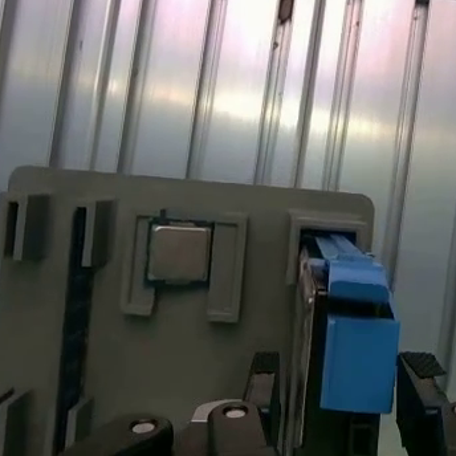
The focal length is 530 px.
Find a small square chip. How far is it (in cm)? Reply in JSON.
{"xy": [179, 252], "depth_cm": 28.6}
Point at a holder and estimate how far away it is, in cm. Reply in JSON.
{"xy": [56, 378], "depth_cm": 26.6}
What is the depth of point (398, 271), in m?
0.307
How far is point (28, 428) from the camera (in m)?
0.288
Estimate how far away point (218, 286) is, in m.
0.289
